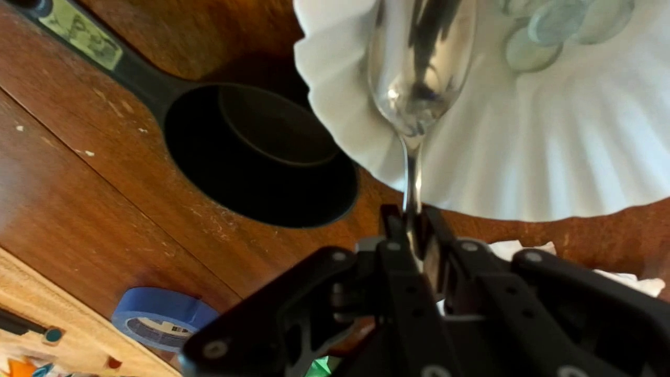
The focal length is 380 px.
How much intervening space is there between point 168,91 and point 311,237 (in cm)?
15.9

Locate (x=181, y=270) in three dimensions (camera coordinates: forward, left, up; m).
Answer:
(0.349, 0.143, -0.074)

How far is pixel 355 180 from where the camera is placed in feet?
0.594

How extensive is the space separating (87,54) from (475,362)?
0.539 feet

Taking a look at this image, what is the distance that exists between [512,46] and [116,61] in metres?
0.154

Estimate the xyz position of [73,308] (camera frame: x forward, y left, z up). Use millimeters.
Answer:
(449, 310, -140)

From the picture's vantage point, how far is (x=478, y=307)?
0.332 feet

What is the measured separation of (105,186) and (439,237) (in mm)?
236

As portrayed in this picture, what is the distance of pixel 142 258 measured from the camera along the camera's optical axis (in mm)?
340

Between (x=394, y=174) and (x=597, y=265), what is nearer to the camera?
(x=394, y=174)

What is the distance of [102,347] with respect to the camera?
0.544m

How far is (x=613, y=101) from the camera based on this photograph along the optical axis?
0.149 metres

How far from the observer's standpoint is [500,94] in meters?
0.171

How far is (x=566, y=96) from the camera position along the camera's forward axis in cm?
15.8

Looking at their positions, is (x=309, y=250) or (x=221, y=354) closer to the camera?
(x=221, y=354)

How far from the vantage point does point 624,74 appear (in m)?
0.144
